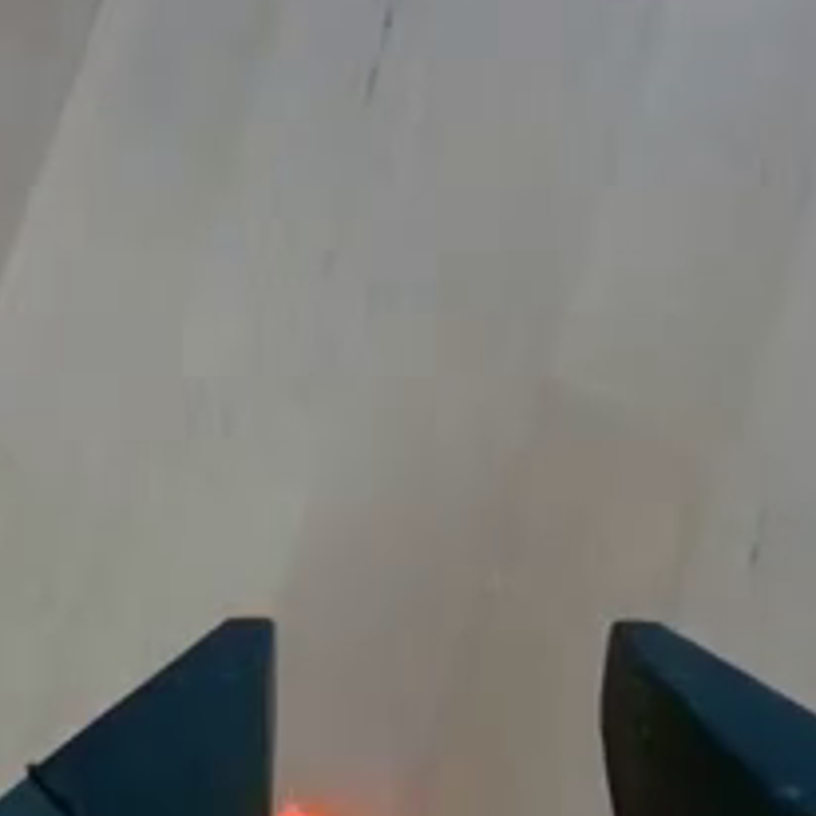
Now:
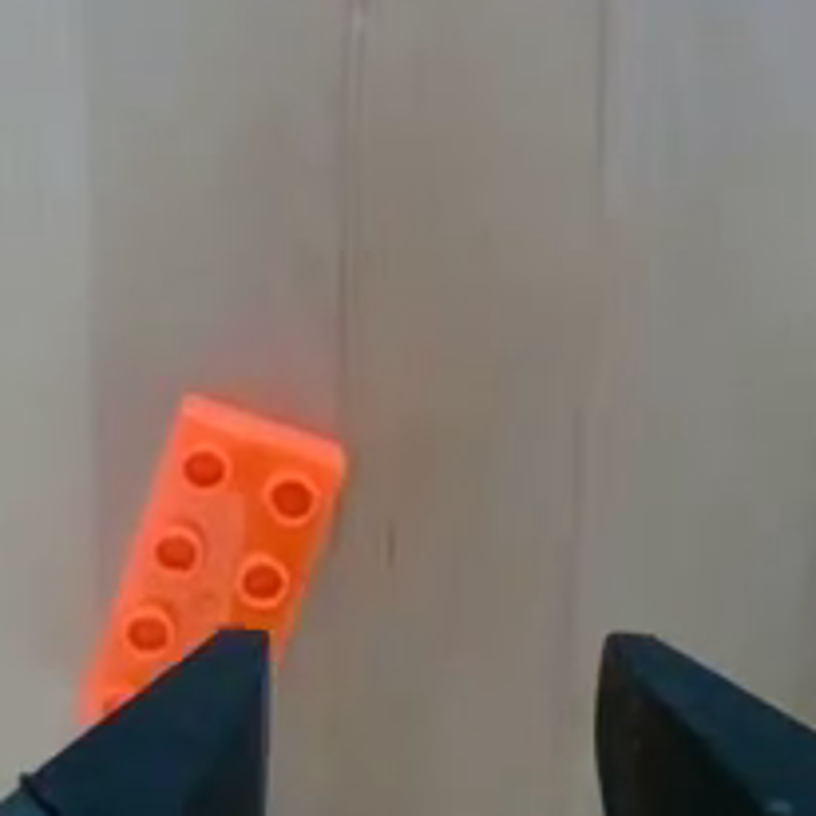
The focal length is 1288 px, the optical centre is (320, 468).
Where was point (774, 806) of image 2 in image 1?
on the gripper
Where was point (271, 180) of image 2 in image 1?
[401, 664]
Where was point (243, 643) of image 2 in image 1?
on the gripper
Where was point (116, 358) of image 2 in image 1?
hidden
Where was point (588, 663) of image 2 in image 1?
out of view
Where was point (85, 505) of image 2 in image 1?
out of view
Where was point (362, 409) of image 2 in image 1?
out of view
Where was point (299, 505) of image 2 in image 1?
out of view
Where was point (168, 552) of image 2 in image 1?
out of view
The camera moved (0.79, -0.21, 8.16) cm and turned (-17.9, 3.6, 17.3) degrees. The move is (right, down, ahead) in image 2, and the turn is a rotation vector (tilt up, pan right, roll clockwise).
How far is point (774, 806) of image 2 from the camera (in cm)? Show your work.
In image 1: it moves with the camera, so can't triangulate
Estimated depth: about 7.4 cm
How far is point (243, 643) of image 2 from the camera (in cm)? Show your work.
In image 1: it moves with the camera, so can't triangulate
Estimated depth: about 10.1 cm
